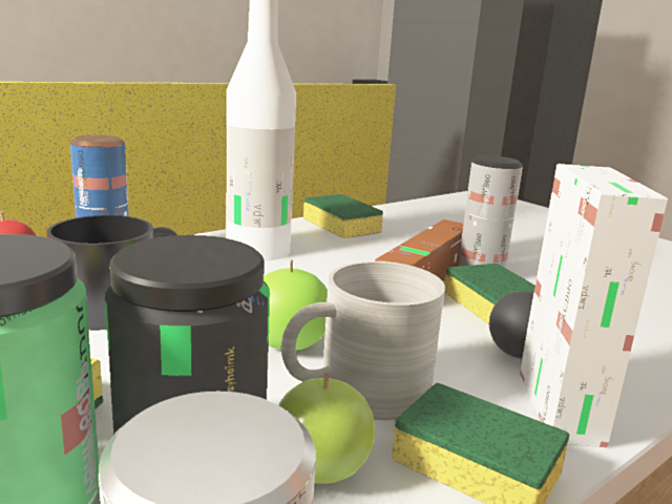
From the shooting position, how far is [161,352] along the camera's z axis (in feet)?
0.997

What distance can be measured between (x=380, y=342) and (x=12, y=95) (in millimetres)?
687

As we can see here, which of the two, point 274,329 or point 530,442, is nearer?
point 530,442

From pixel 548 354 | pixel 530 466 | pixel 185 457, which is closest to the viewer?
pixel 185 457

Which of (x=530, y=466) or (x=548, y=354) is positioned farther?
(x=548, y=354)

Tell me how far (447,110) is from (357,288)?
1172 millimetres

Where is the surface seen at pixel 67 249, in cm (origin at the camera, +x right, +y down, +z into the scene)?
(-13.2, -0.1, 30.5)

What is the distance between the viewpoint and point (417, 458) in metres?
0.372

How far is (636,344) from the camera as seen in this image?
1.847 feet

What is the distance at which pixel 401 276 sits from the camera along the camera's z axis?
1.552ft

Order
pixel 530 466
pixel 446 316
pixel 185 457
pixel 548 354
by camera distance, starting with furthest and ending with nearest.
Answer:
pixel 446 316, pixel 548 354, pixel 530 466, pixel 185 457

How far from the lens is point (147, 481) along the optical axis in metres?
0.196

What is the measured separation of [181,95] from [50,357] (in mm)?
775

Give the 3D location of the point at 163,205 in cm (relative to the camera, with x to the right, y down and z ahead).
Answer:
(-28.5, -7.7, 102.1)

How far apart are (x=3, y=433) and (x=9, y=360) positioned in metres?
0.035

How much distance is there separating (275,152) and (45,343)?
16.91 inches

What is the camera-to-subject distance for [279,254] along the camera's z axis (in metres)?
0.719

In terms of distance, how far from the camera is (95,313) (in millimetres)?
520

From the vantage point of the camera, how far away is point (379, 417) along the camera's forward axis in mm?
426

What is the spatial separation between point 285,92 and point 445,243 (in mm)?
234

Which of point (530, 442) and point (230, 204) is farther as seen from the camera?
point (230, 204)

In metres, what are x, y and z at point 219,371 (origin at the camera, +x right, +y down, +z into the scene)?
(-0.059, 0.060, 0.314)

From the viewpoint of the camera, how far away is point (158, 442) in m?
0.215
